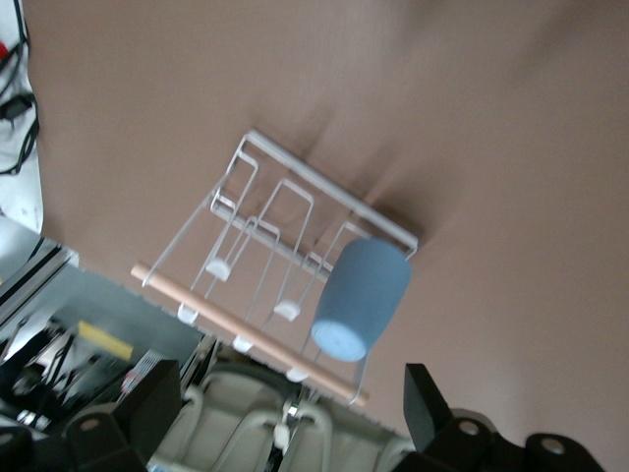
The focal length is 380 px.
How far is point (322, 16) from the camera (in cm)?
30.8
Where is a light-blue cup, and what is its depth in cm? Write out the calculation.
Location: (361, 298)
Edge pixels: (331, 356), (388, 242)
Size in pixels = √((388 − 331)² + (356 − 242)²) = 127 px
Actual size ≈ 11.9 cm
Distance from the camera = focal length × actual size / size in pixels = 380 × 11.9 / 127 = 35.6 cm
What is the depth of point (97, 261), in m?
0.681
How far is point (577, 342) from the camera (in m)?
0.471
